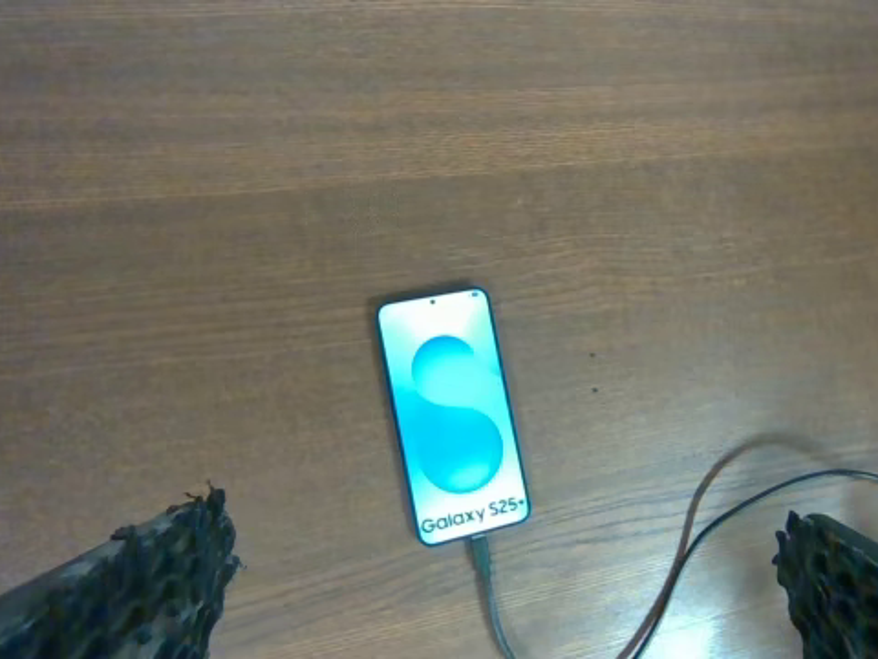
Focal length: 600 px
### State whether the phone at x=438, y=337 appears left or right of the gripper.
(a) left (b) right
a

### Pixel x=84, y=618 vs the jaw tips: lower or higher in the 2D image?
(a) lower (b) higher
a

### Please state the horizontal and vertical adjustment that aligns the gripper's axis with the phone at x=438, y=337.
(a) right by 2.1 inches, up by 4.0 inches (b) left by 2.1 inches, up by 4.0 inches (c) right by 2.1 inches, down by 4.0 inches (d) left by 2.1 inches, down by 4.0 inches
d

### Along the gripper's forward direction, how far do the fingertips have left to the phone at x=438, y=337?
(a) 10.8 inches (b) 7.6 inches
a

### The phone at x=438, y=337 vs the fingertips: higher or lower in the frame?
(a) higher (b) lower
a

